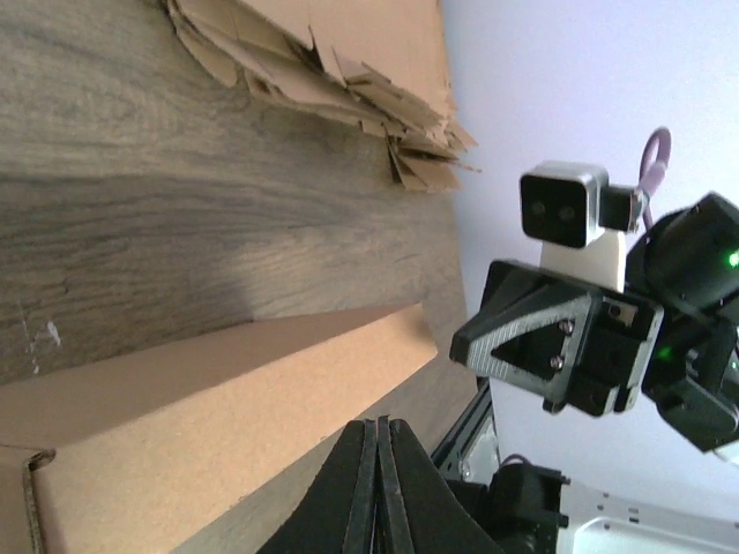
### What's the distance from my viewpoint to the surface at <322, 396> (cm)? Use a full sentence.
The surface at <322, 396> appears at a camera distance of 16.0 cm.

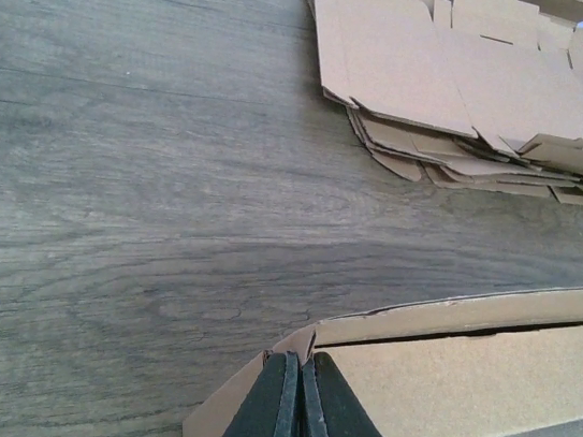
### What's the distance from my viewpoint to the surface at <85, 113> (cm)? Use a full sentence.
The surface at <85, 113> appears at a camera distance of 30.0 cm.

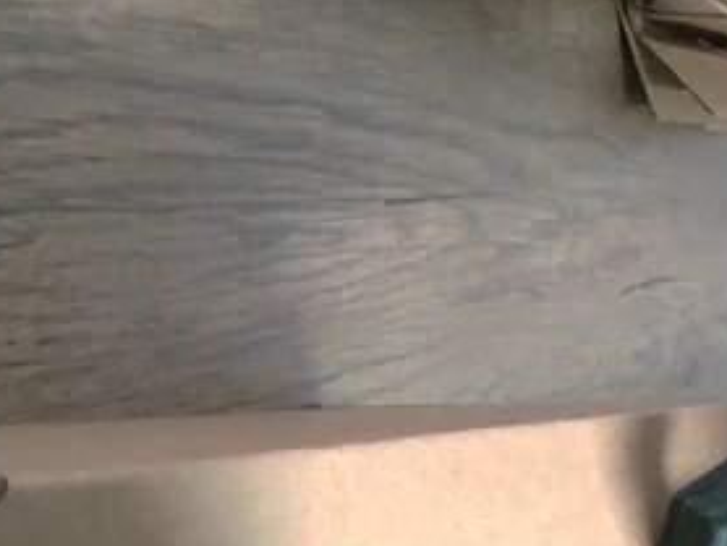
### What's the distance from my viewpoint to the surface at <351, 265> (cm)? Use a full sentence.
The surface at <351, 265> appears at a camera distance of 33.6 cm.

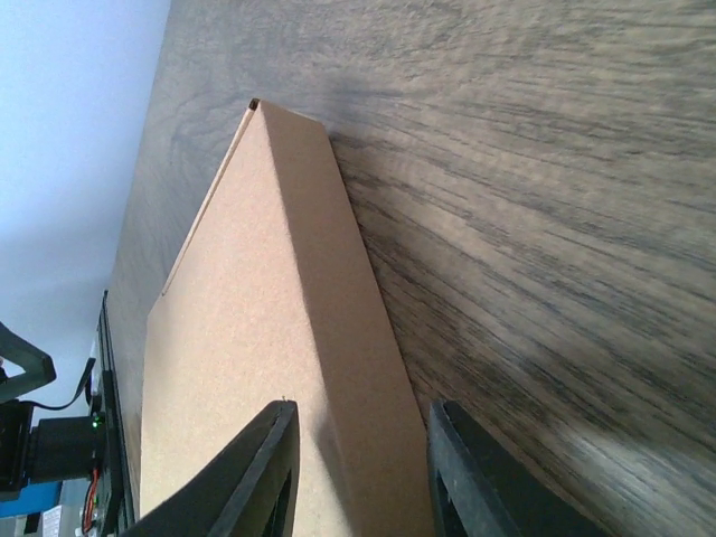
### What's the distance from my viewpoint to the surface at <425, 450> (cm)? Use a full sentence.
The surface at <425, 450> appears at a camera distance of 10.6 cm.

